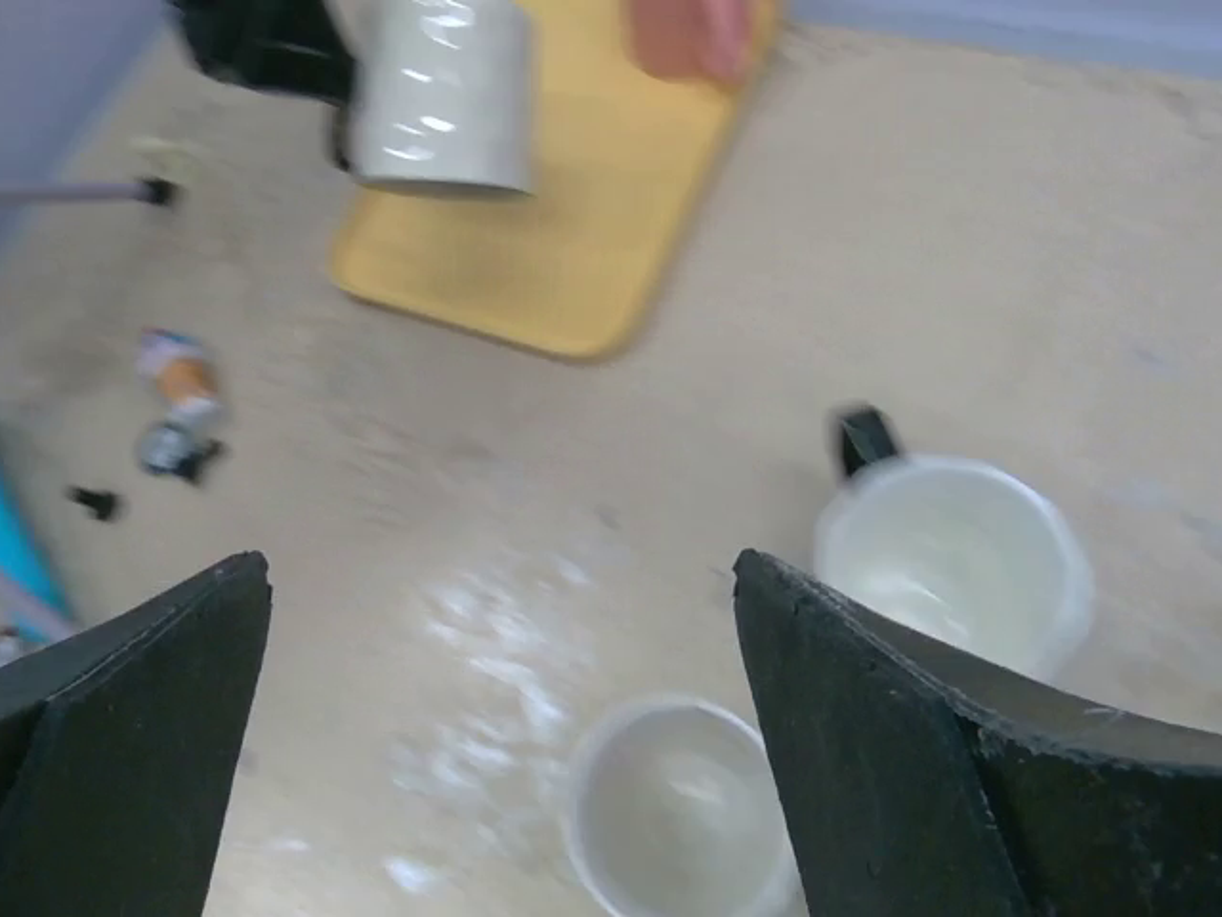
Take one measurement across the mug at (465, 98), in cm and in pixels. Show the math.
True size: about 9.1 cm
Edge pixels: (354, 98), (531, 98)
Apparent size = 531 - 354 = 177 px
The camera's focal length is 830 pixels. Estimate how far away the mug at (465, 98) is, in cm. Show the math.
Depth = focal length * true size / apparent size = 830 * 9.1 / 177 = 42.7 cm
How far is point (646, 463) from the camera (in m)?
0.45
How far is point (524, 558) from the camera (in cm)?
45.0
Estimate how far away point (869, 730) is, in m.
0.10
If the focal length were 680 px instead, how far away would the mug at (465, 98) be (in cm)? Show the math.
Depth = focal length * true size / apparent size = 680 * 9.1 / 177 = 35.0 cm
